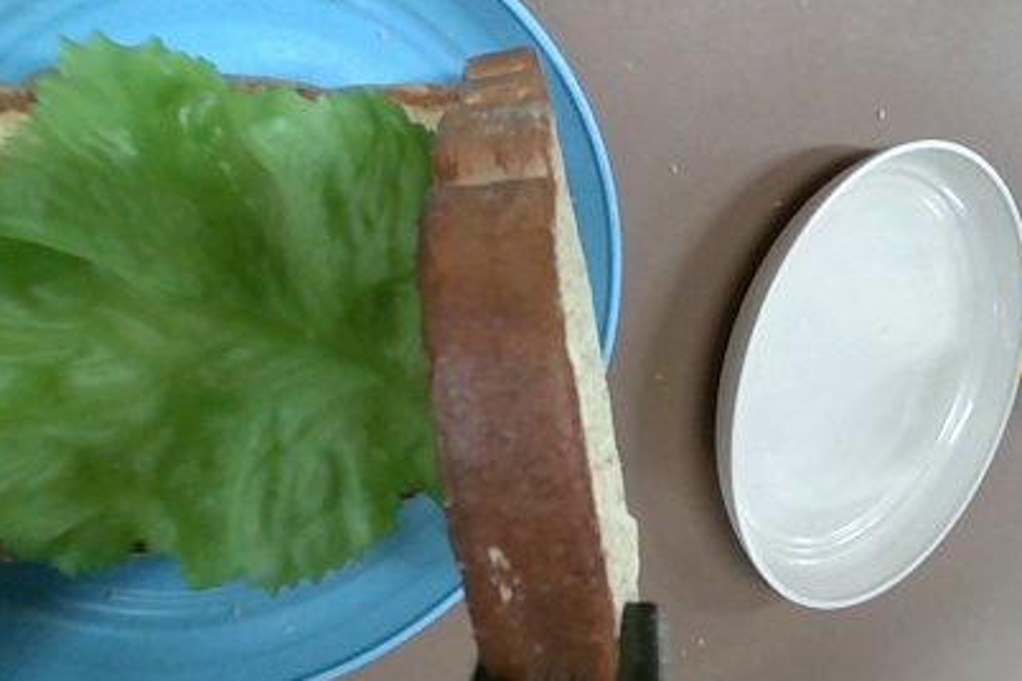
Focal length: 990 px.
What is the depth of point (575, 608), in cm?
12.3
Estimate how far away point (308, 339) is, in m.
0.20
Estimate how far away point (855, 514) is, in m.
0.45
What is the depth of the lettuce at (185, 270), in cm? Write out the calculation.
Actual size: about 10.7 cm
Edges: (157, 553), (207, 65)
Size in pixels = sqrt((207 - 157)^2 + (553 - 65)^2) = 491 px
Distance = focal length * actual size / size in pixels = 990 * 10.7 / 491 = 21.6 cm
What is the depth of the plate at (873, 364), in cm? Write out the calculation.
Actual size: about 20.1 cm
Edges: (795, 601), (947, 143)
Size in pixels = sqrt((947 - 795)^2 + (601 - 143)^2) = 483 px
Distance = focal length * actual size / size in pixels = 990 * 20.1 / 483 = 41.2 cm
